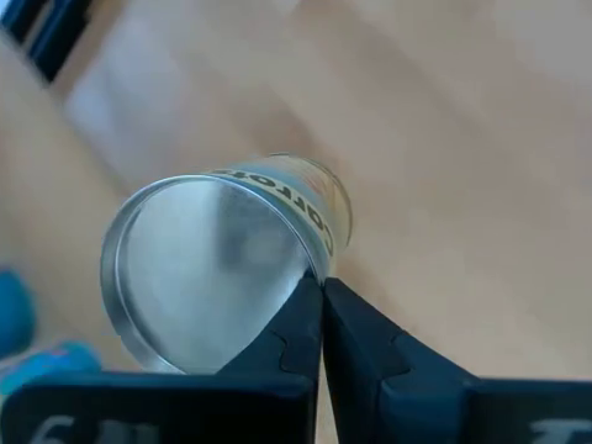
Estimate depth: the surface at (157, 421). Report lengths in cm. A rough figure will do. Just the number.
4
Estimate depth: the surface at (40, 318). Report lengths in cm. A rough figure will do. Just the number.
27
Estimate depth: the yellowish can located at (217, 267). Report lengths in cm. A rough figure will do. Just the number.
12
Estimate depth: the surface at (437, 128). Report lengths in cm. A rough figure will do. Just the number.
31
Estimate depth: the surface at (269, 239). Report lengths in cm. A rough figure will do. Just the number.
12
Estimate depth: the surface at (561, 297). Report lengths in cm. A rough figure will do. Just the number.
29
